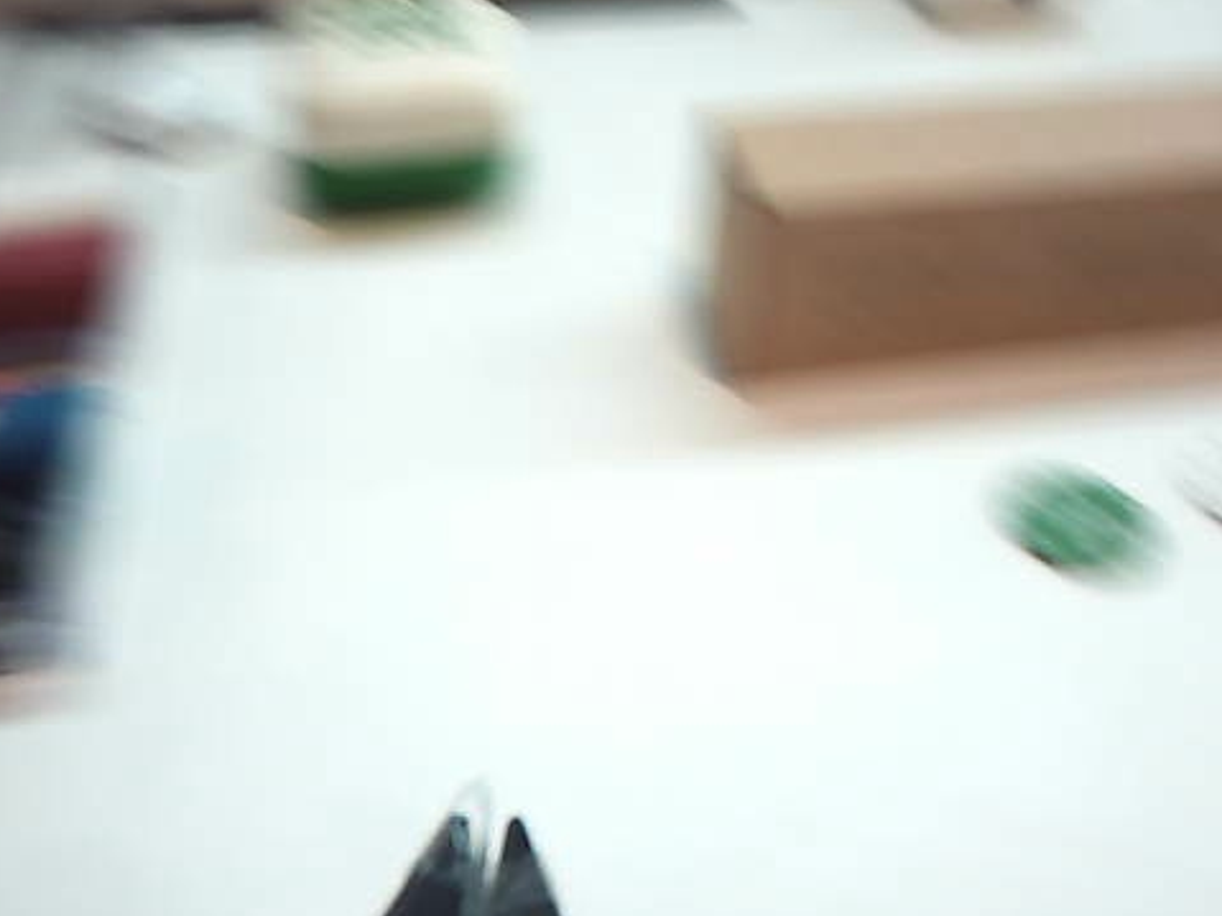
**Give your best guess for how wide the green chip at (1072, 519) is. (Unit: centimeters)**
4.0 cm

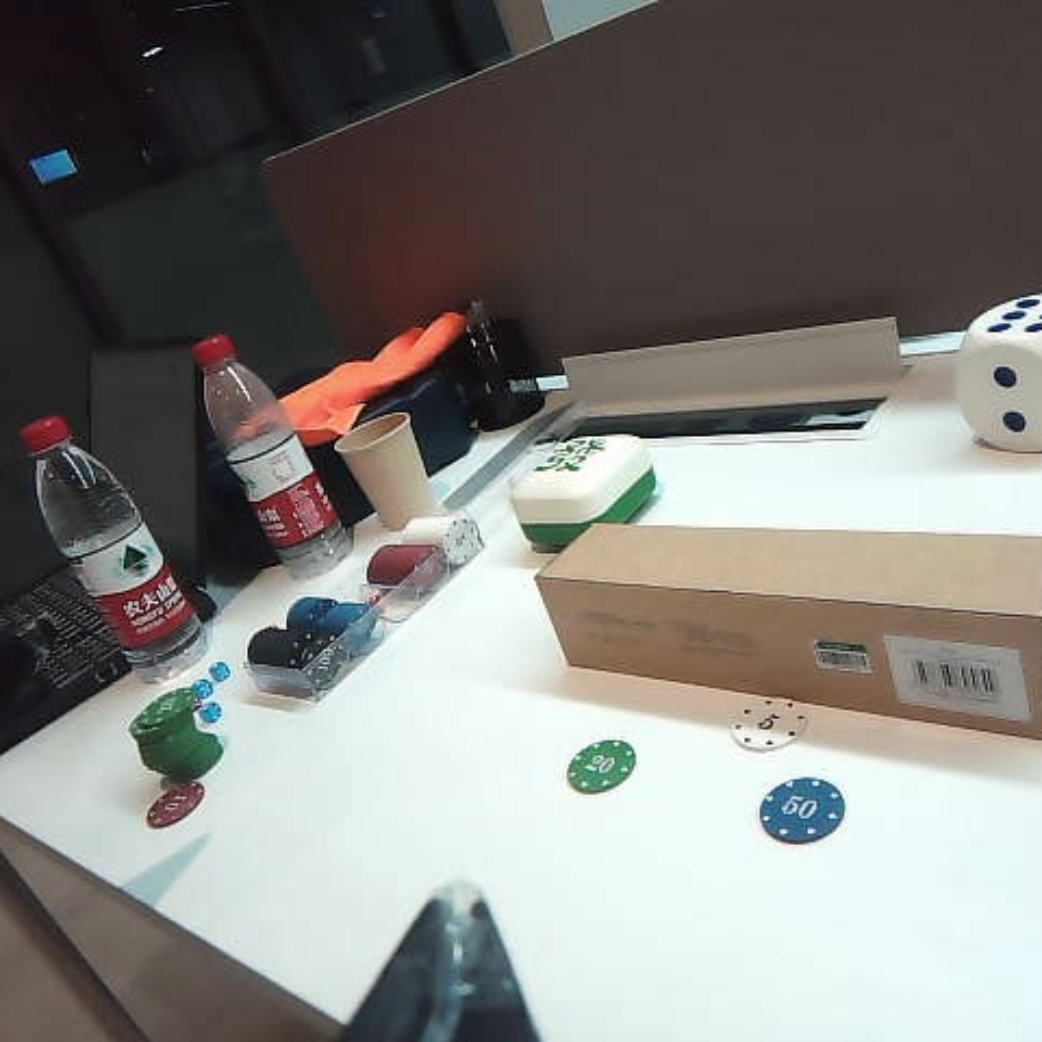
**Give your best guess for how wide the blue chip at (804, 808) is. (Unit: centimeters)**
3.7 cm

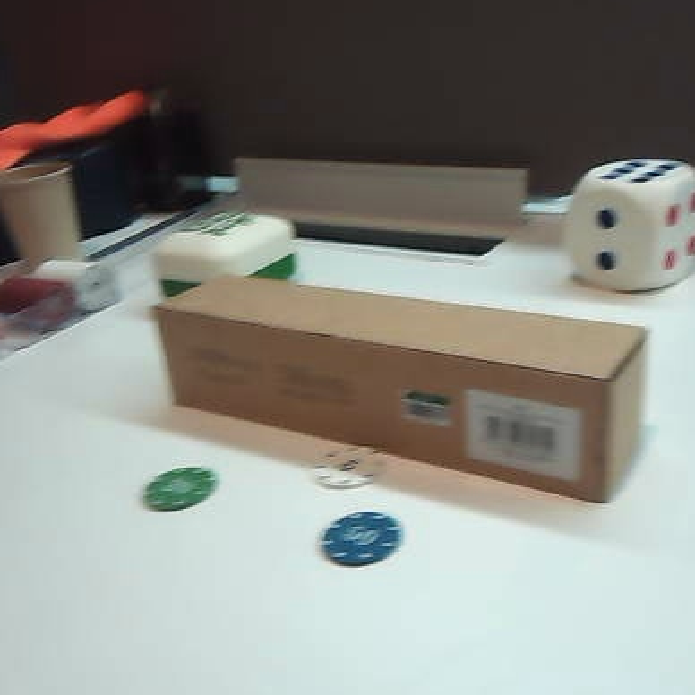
**Give your best guess for how wide the box at (518, 396) is. (Unit: centimeters)**
8.7 cm

